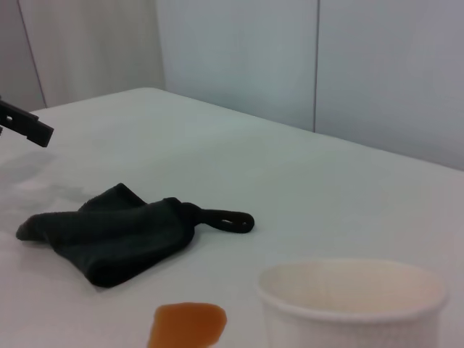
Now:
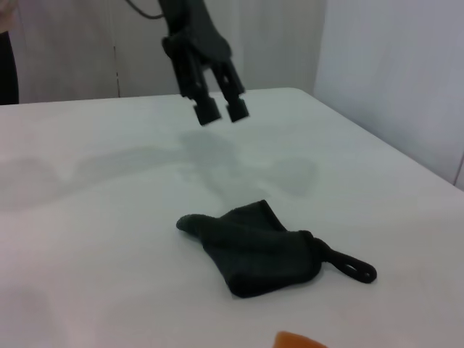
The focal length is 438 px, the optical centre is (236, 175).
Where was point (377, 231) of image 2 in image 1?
[249, 186]
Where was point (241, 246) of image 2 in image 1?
[100, 235]
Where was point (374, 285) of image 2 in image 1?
[254, 233]
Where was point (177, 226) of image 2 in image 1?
[18, 237]
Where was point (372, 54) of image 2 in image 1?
[207, 32]
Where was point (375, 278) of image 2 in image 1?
[253, 225]
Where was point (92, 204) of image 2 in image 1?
out of view
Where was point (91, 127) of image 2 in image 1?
out of view
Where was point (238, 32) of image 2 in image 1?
[77, 54]
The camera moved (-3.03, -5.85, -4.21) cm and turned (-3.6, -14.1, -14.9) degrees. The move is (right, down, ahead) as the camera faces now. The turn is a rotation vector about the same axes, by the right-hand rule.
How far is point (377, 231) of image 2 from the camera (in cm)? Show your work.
Same point in image 1: (249, 186)
Lens distortion: small
Corrected for the turn = (249, 186) rotated by (3.6, 14.1, 14.9) degrees = (359, 176)
Shift in y = 176 - 231 = -55 px
Pixels from centre = 176 - 175 = 1 px
Depth = (focal length * move down - pixels from centre * move ahead) / shift = (438 * (-5.85) - 1 * (-4.21)) / (-55) = (-2562.3 - (-4.21)) / (-55) = -2558.09 / (-55) = 46.5 cm
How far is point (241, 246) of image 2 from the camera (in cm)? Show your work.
Same point in image 1: (100, 235)
Lens distortion: small
Corrected for the turn = (100, 235) rotated by (3.6, 14.1, 14.9) degrees = (204, 184)
Shift in y = 184 - 246 = -62 px
Pixels from centre = 184 - 175 = 9 px
Depth = (focal length * move down - pixels from centre * move ahead) / shift = (438 * (-5.85) - 9 * (-4.21)) / (-62) = (-2562.3 - (-37.89)) / (-62) = -2524.41 / (-62) = 40.7 cm
